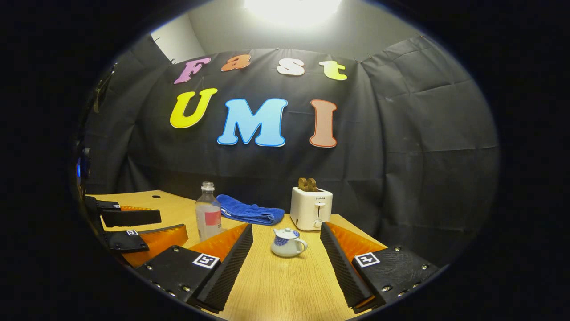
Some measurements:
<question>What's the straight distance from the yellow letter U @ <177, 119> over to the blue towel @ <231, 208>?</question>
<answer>approx 670 millimetres</answer>
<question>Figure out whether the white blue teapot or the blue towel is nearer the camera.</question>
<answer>The closer one is the white blue teapot.</answer>
